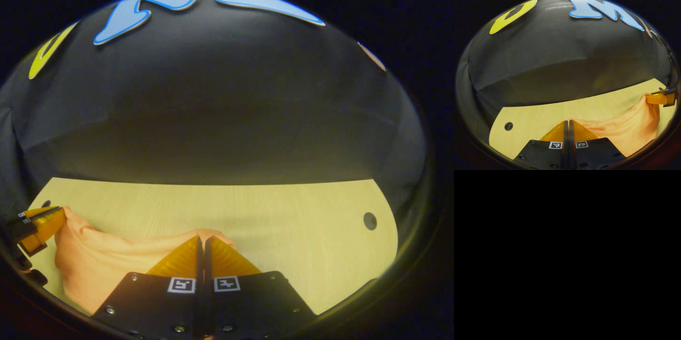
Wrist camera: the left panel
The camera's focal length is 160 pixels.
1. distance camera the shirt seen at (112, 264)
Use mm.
Its depth is about 150 mm.
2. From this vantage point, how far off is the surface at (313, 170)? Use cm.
36.4 cm.
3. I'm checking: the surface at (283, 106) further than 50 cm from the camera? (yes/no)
no
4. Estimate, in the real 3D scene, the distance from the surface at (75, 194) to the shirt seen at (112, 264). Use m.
I'd say 0.344 m.
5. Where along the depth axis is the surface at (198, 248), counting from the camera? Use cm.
It's about 11.2 cm away.
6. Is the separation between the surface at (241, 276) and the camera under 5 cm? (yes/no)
no
